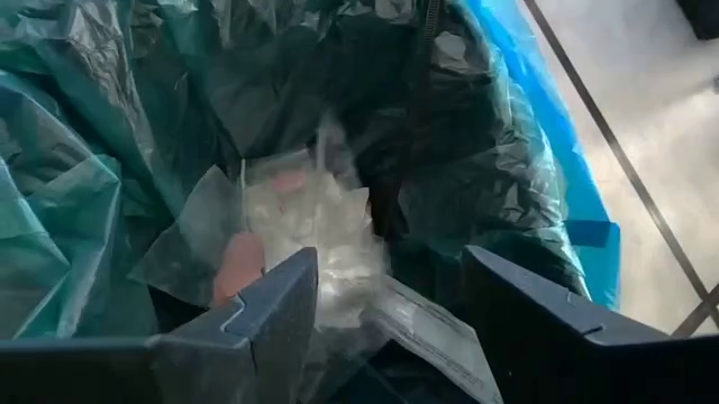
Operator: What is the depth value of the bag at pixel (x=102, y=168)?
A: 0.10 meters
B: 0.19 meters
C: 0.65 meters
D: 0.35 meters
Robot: A
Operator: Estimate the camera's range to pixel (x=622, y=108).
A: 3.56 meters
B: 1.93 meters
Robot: B
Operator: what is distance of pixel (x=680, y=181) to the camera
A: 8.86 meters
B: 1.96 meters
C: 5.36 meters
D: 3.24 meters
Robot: B
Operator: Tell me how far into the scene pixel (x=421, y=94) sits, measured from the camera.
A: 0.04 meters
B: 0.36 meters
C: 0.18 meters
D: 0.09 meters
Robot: C
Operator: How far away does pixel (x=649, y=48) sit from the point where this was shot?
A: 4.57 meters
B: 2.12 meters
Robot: B
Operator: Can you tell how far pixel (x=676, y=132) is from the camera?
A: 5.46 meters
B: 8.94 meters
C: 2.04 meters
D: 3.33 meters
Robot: C
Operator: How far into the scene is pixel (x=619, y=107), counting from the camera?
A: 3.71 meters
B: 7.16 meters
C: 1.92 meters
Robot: C
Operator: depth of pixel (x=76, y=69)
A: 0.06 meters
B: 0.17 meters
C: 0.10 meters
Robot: C
